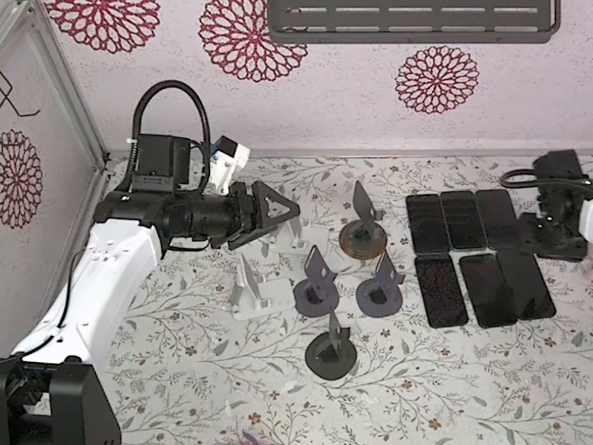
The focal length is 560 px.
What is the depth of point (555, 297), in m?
1.013
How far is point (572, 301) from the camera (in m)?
1.011
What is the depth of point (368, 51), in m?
1.097
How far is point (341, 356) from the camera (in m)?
0.886
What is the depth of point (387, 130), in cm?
124.9
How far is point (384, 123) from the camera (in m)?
1.237
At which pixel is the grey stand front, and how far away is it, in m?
(323, 358), 0.923 m
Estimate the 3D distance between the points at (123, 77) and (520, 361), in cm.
92.0
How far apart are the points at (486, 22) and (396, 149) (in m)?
0.392
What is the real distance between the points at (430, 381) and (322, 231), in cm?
35.3
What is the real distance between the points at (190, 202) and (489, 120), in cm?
75.6
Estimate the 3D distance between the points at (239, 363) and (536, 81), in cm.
80.1
